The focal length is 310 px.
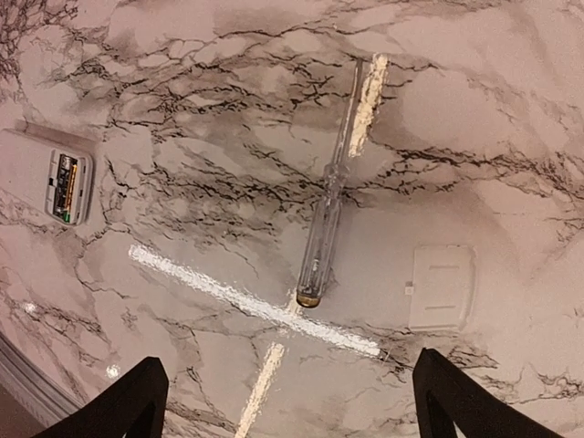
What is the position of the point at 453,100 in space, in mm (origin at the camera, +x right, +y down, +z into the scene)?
(88, -61, 141)

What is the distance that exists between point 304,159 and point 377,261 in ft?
0.216

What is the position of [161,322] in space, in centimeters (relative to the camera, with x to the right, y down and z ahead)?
(-8.4, 7.2, 19.5)

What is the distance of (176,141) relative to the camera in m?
0.175

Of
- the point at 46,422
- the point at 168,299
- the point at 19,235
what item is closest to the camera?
the point at 168,299

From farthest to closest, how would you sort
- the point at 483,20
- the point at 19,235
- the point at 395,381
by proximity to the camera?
the point at 19,235 → the point at 395,381 → the point at 483,20

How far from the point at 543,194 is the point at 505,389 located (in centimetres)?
12.8

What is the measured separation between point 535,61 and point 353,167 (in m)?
0.130

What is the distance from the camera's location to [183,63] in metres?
0.168

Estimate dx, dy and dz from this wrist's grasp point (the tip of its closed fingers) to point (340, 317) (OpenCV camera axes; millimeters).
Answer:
(29, 5, 74)

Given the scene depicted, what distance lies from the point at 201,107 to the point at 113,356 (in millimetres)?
202

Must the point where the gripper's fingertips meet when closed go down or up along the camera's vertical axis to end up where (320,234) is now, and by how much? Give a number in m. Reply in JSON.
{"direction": "up", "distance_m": 0.042}

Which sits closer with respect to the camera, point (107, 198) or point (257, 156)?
point (257, 156)

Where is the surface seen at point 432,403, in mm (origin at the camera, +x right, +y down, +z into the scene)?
(47, 59, 80)

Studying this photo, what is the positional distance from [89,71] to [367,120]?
197mm

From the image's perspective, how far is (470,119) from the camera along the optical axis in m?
0.140

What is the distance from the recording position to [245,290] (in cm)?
17.8

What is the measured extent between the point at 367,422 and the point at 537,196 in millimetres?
175

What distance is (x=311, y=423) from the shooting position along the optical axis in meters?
0.182

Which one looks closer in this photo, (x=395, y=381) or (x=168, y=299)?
(x=395, y=381)

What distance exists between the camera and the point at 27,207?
21.5 centimetres

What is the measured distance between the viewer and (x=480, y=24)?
0.427 feet

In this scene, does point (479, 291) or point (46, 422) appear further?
point (46, 422)

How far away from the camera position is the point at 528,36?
4.87 inches

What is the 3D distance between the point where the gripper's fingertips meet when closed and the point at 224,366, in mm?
114

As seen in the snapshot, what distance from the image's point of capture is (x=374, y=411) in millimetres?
172

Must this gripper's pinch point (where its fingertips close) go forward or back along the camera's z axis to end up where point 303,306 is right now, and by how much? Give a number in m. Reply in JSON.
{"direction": "forward", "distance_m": 0.069}
